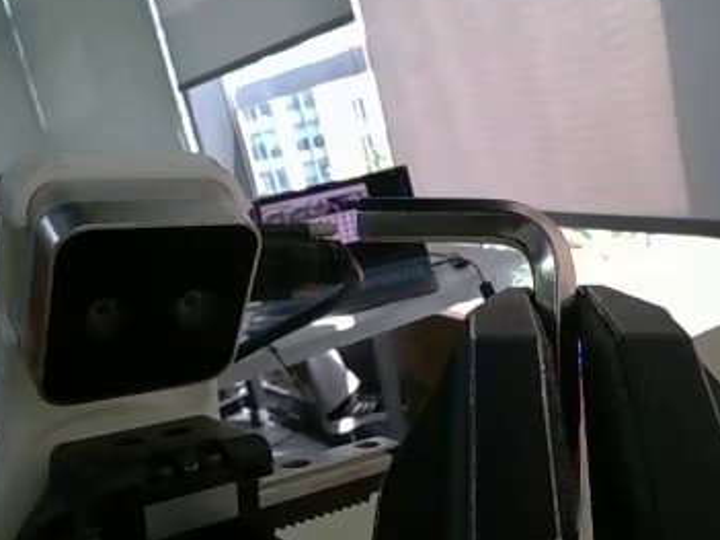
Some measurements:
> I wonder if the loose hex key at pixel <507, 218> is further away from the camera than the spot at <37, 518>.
nope
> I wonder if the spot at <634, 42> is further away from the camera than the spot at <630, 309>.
yep
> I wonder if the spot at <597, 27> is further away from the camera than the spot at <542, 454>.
yep
